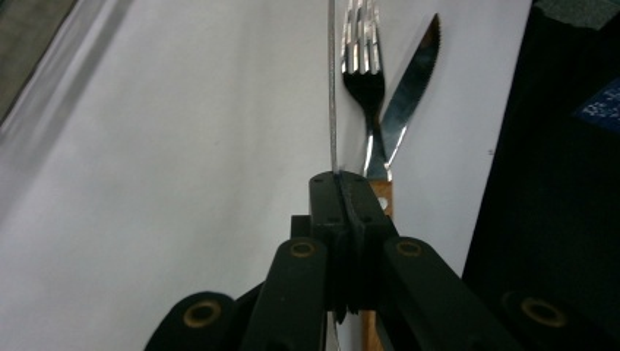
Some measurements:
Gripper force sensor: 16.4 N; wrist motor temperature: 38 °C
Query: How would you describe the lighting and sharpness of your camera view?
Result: The view is fairly dim and a little soft and grainy.
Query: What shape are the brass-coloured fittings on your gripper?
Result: Round, like small rings
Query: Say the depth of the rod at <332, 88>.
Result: 174 mm
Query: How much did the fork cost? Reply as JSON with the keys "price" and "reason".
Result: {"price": null, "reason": "The price can't be told from the photo."}
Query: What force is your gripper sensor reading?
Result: 16.4 N
